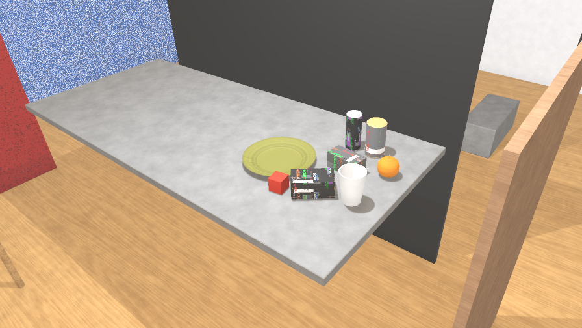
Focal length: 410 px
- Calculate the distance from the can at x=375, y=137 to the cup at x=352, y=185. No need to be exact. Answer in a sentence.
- The Euclidean distance from the can at x=375, y=137 to the cup at x=352, y=185 measures 1ft.
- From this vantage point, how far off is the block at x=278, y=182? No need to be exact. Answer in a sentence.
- In camera coordinates, the block at x=278, y=182 has a depth of 4ft.
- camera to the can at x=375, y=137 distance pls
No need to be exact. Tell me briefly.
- The camera is separated from the can at x=375, y=137 by 4ft.
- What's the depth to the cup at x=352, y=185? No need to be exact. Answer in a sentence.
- The photo places the cup at x=352, y=185 at a depth of 4ft.
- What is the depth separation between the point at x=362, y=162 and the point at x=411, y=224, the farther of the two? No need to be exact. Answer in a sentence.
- The front-to-back separation from the point at x=362, y=162 back to the point at x=411, y=224 is 2ft.
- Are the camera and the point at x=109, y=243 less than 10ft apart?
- Yes.
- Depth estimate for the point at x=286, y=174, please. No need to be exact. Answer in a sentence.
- The camera sees the point at x=286, y=174 at a depth of 4ft.
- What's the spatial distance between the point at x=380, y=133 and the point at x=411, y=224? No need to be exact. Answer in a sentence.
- Between the point at x=380, y=133 and the point at x=411, y=224, the distance is 2ft.
